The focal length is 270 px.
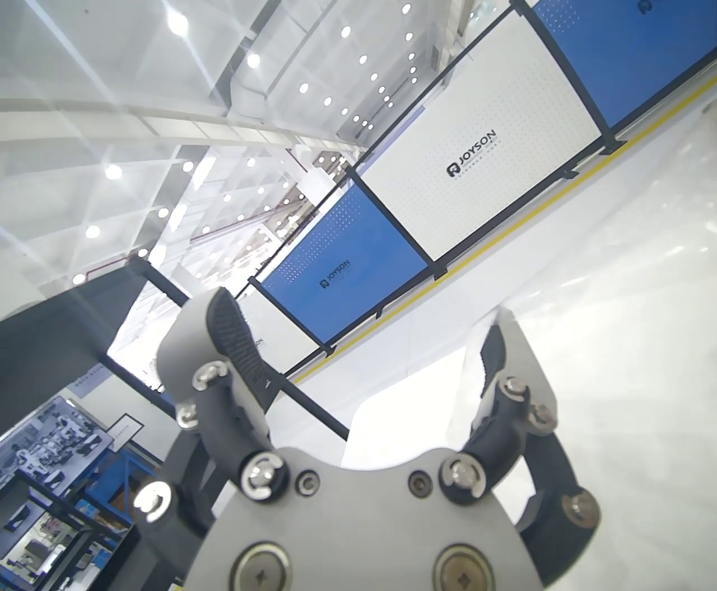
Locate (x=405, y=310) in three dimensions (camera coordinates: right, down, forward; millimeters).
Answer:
(343, 134, 2243)

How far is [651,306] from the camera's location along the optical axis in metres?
0.208

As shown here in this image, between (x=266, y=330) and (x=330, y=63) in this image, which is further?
(x=330, y=63)

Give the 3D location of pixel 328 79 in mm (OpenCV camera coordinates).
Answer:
(-1035, -6014, 7231)

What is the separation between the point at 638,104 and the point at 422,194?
4.885ft

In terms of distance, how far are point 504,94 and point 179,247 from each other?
8.018 m

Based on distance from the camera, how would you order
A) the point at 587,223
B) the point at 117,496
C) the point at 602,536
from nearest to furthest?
the point at 602,536
the point at 587,223
the point at 117,496

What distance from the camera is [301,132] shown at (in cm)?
793.0

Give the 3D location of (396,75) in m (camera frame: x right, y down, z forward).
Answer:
(0.884, -6.347, 7.468)

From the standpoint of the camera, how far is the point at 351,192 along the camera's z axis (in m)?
2.102

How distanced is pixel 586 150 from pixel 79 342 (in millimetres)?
2588

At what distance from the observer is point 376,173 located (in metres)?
2.015

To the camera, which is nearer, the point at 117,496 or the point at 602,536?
the point at 602,536

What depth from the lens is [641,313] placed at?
21.2 centimetres

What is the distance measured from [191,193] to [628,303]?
322.98 inches

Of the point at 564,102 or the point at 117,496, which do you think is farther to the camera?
the point at 117,496

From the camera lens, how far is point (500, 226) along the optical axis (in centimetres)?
209.6

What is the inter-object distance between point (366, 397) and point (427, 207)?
4.760 ft

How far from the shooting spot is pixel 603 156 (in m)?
1.694

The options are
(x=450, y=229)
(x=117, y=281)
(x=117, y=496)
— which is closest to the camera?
(x=117, y=281)

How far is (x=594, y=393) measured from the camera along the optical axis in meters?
0.197

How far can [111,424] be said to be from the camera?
3022 mm

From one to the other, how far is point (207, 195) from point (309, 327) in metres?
5.971
